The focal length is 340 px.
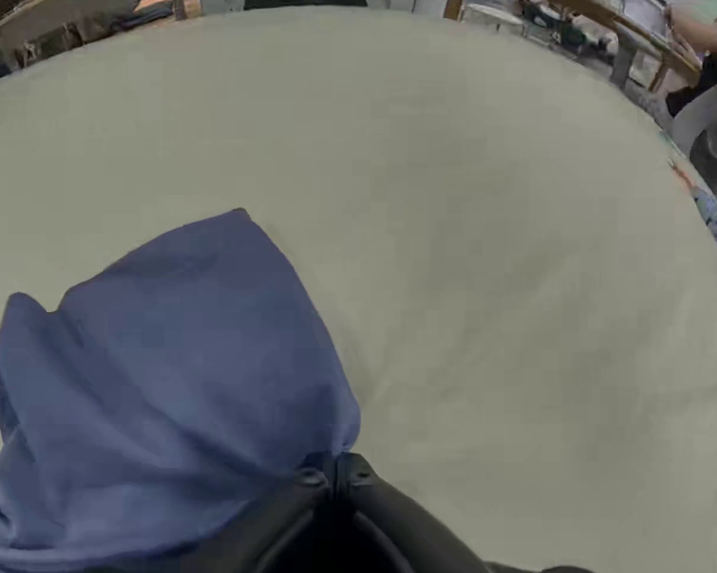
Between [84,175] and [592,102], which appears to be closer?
[84,175]

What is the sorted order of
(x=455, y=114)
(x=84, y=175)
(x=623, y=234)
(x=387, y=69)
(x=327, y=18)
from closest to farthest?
(x=84, y=175)
(x=623, y=234)
(x=455, y=114)
(x=387, y=69)
(x=327, y=18)

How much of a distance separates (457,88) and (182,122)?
25.3 cm

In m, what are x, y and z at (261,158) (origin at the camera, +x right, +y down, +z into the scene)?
(-0.058, -0.080, 0.193)

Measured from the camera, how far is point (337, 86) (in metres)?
0.263

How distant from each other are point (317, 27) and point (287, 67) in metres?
0.192

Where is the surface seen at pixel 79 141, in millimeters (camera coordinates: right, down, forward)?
(-232, -130, 205)

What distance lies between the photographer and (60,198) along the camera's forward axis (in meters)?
0.165

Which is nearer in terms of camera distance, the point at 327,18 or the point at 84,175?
the point at 84,175

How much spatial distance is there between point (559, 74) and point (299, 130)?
0.507 meters

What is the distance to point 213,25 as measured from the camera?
1.390ft

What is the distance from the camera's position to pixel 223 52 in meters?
0.320

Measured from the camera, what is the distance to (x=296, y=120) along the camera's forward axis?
0.222 metres

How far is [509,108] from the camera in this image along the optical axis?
0.285 metres

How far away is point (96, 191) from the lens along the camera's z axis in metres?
0.169

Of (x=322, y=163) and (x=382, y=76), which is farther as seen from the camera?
(x=382, y=76)

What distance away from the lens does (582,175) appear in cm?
23.5

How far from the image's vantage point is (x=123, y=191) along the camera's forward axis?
0.170m

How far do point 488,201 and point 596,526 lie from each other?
0.611 feet

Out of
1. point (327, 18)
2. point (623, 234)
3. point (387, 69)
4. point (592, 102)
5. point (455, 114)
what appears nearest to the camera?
point (623, 234)

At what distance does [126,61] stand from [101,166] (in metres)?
0.308

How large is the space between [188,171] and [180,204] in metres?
0.029

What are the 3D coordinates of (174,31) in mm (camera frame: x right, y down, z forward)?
(-303, -452, 421)
